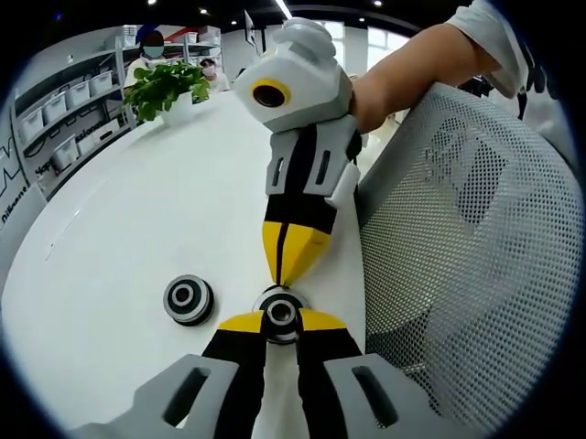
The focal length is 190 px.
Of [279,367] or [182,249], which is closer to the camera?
[279,367]

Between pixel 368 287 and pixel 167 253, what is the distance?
8.58 inches

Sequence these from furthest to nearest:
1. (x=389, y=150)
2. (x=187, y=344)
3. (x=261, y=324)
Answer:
(x=389, y=150), (x=187, y=344), (x=261, y=324)

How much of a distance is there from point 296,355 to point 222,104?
107.0 cm

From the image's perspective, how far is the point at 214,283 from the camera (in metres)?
0.159

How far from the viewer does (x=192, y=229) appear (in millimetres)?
207

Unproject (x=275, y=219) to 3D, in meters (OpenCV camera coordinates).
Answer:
(-0.011, -0.004, 0.144)

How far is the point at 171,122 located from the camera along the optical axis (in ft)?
1.924

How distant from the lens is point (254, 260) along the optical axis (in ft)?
0.583

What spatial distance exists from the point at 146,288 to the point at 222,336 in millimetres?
133

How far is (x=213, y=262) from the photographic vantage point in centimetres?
17.6

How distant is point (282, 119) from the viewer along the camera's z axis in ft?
0.434

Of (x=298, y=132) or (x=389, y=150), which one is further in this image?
(x=389, y=150)

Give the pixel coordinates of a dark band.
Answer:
[170,303]

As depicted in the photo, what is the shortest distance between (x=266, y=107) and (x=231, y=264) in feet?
0.453

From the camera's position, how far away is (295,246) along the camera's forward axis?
13.3cm

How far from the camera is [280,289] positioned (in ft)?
0.465

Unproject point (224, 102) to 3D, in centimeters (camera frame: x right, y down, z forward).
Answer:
(-35.6, -66.1, 86.9)
